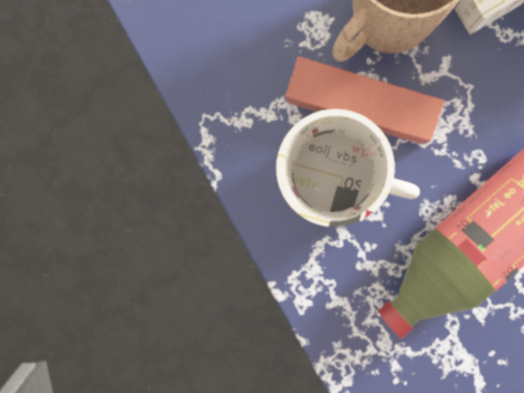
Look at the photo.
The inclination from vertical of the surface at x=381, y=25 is 2°.
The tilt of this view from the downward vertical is 8°.
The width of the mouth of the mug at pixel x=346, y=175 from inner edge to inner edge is 7.5 cm.
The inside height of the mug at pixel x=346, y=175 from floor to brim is 10.2 cm.
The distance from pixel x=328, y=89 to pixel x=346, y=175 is 8.1 cm.
